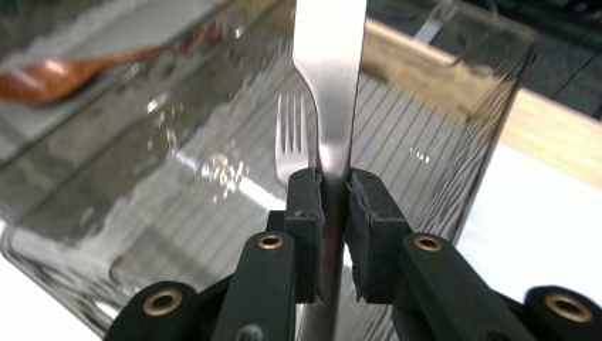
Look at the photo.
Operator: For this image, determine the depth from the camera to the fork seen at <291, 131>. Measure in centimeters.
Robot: Close to 24 cm.
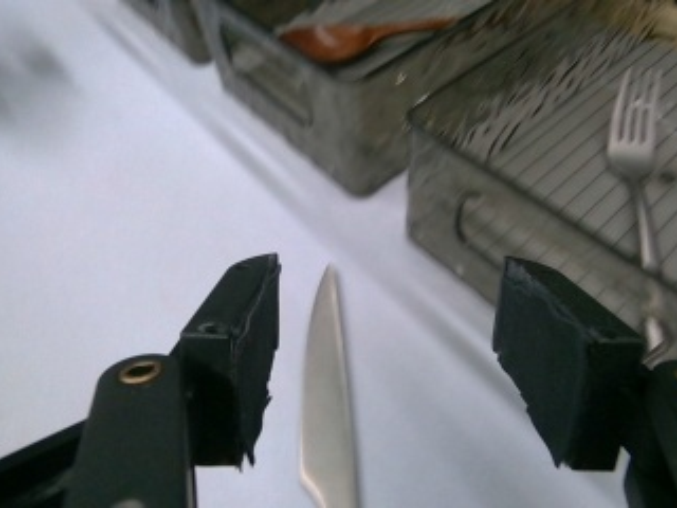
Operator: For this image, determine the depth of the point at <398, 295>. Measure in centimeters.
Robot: Close to 22 cm.
